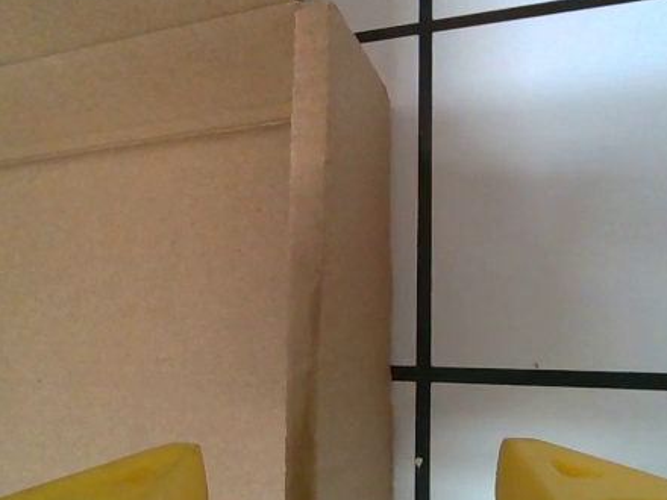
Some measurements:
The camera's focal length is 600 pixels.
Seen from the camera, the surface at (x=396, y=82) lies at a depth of 176 millimeters.
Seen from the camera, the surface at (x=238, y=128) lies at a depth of 185 millimeters.
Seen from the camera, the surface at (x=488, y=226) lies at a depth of 158 millimeters.
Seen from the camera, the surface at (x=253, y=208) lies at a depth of 180 millimeters.
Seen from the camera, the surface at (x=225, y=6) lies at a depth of 127 millimeters.
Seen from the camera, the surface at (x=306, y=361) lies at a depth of 108 millimeters.
